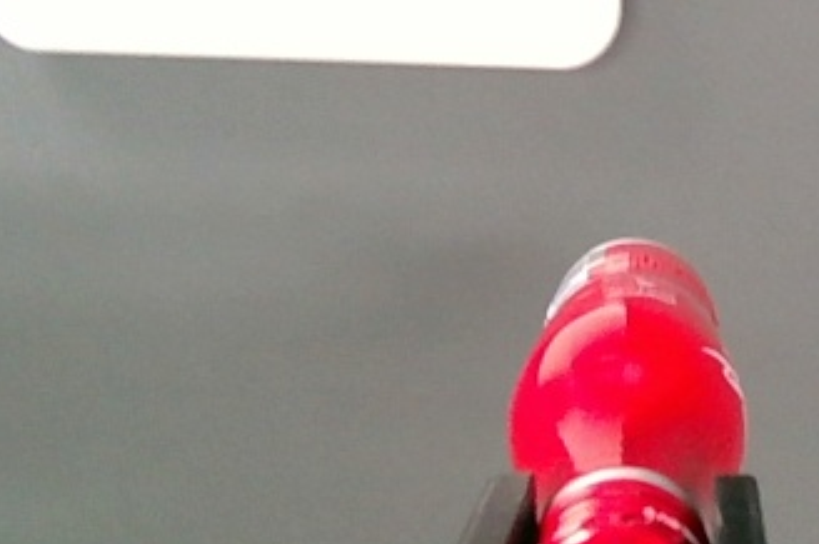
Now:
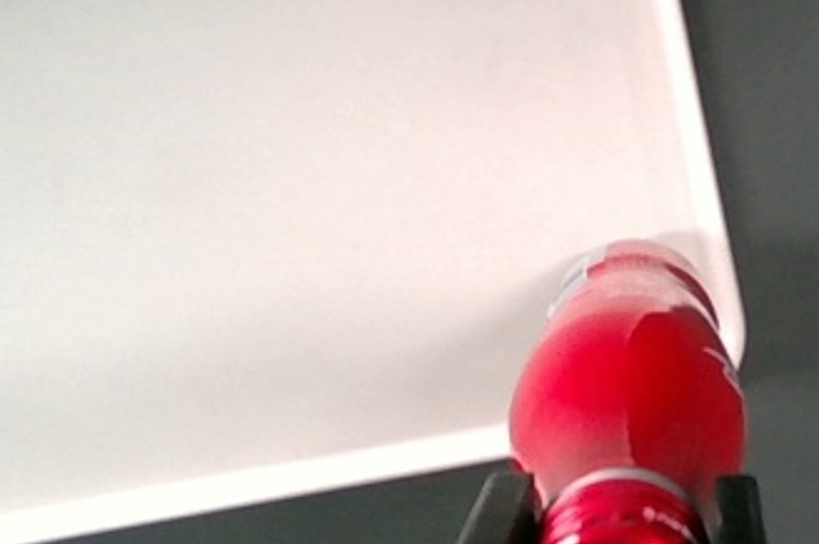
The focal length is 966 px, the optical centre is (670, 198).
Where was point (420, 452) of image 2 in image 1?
[382, 36]
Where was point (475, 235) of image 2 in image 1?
out of view
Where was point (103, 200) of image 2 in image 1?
out of view
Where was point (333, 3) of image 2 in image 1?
out of view
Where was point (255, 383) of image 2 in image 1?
out of view
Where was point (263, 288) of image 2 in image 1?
out of view
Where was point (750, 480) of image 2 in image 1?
on the gripper
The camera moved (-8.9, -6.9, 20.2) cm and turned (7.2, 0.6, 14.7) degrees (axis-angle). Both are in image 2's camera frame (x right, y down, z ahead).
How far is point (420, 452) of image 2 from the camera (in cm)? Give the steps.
Match in image 1: (382, 36)
Lens distortion: small
With the camera's turn undone = (382, 36) rotated by (-7.2, -0.6, -14.7) degrees = (357, 236)
Parallax in y = 236 − 452 = -216 px
Pixels from centre = 236 − 198 = 38 px
Depth = (focal length × move down − pixels from centre × move ahead) / parallax = (966 × (-6.9) − 38 × 20.2) / (-216) = (-6665.4 − 767.6) / (-216) = -7433 / (-216) = 34.4 cm
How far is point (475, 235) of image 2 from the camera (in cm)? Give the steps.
Match in image 1: out of view, so can't triangulate
Estimated depth ≈ 33.2 cm
